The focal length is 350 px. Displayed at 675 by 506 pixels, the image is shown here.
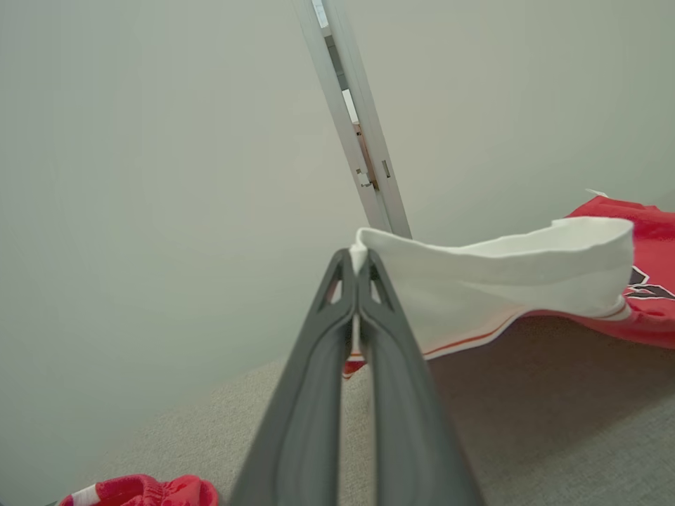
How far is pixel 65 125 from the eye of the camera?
1.803ft

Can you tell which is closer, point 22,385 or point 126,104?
point 126,104

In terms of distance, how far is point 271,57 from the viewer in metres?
0.578

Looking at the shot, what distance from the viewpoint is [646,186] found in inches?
31.26

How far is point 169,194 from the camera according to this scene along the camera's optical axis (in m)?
0.610

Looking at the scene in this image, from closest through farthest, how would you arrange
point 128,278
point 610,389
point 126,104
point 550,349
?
1. point 610,389
2. point 550,349
3. point 126,104
4. point 128,278

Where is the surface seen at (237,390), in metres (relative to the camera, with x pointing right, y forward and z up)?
(-0.116, 0.402, -0.159)

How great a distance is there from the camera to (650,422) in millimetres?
203

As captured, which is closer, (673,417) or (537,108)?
(673,417)

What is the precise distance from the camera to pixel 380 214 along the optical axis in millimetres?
696

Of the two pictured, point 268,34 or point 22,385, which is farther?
point 22,385

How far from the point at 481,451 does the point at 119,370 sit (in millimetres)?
707

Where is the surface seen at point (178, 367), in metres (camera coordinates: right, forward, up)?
(-0.324, 0.708, -0.234)

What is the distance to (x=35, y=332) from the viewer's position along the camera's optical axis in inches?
24.96

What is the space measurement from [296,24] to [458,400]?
61.0 centimetres

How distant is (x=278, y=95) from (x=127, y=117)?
9.92 inches

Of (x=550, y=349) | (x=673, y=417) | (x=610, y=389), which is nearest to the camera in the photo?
(x=673, y=417)

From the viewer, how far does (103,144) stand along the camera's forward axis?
1.864 feet

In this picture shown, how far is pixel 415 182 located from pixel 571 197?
1.267 feet

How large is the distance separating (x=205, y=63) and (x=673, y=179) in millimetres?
1088

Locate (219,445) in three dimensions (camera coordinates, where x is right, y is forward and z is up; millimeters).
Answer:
(-110, 323, -179)

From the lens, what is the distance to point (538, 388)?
0.828ft

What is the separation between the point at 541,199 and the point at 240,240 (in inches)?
25.62
